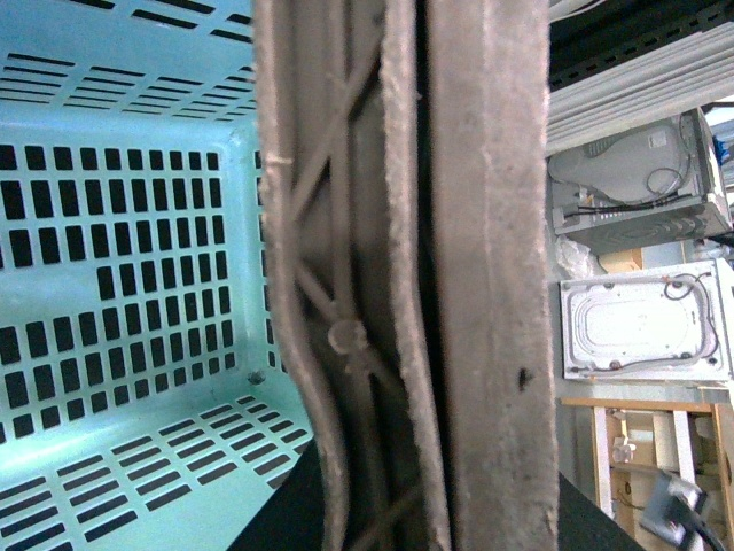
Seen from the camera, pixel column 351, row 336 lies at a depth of 8.1 centimeters.
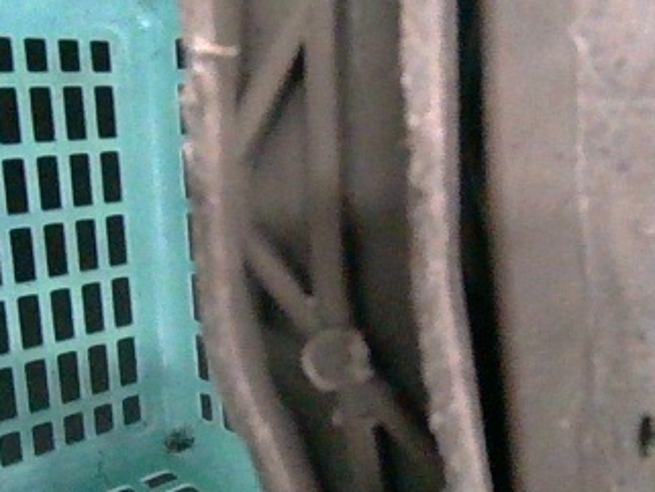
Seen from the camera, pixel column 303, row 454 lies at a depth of 8.2 centimeters.
